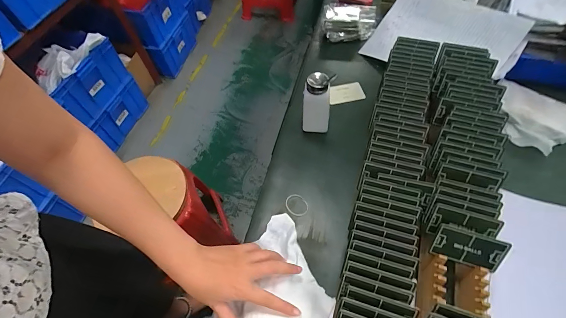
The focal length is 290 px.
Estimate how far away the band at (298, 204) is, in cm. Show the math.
Opposite edges: (284, 205), (308, 205)
True size: about 4.4 cm
Size in pixels = 308 - 284 = 24 px
Depth = focal length * true size / size in pixels = 290 * 4.4 / 24 = 53.2 cm
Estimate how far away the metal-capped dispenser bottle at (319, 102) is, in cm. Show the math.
Opposite edges: (321, 72), (312, 132)
True size: about 12.3 cm
Size in pixels = sqrt((321 - 312)^2 + (132 - 72)^2) = 61 px
Depth = focal length * true size / size in pixels = 290 * 12.3 / 61 = 58.5 cm
